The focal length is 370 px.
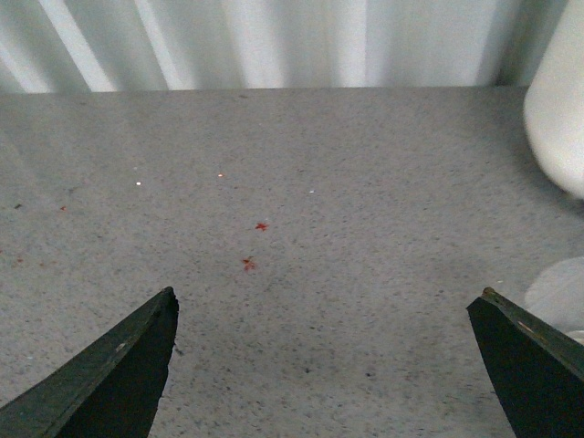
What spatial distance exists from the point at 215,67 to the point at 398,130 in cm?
29.8

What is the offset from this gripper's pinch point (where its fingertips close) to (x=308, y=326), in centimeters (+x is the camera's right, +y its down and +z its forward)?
(0.5, 5.8, 18.3)

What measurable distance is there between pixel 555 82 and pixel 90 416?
0.398 meters

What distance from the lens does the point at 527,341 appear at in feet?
0.258

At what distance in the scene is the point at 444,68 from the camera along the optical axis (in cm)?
49.0

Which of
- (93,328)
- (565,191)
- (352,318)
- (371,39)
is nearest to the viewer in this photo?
(352,318)

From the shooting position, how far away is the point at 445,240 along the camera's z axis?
325mm

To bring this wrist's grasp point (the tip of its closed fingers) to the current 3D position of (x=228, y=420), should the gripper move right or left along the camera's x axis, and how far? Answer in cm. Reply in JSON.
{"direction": "left", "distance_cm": 5.2}

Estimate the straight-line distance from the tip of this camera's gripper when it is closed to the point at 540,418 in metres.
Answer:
0.054

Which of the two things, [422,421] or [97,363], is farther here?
[422,421]

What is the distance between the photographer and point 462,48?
1.535 feet

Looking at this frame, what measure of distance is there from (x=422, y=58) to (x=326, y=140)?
0.598ft

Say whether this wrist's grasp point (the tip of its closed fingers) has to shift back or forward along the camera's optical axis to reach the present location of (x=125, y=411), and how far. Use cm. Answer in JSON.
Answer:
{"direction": "back", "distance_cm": 2.8}

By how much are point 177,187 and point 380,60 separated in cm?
32.3

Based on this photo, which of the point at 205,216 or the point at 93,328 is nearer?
the point at 93,328

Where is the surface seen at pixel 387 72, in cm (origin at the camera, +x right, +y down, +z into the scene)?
(13.5, -21.4, 51.0)

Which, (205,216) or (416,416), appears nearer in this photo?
(416,416)

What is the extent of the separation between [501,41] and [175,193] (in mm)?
443

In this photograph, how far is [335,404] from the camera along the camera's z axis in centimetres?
24.3

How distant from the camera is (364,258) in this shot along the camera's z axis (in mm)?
321

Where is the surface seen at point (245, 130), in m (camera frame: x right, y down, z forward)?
(-0.063, -0.128, 0.494)

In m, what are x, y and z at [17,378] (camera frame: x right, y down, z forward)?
(-0.217, 0.122, 0.287)

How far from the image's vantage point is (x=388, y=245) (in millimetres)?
328

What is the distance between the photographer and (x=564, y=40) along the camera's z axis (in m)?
0.304

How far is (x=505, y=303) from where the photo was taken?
0.090m

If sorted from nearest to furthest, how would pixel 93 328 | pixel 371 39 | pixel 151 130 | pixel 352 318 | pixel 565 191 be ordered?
pixel 352 318 → pixel 93 328 → pixel 565 191 → pixel 371 39 → pixel 151 130

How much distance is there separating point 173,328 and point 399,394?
0.196 m
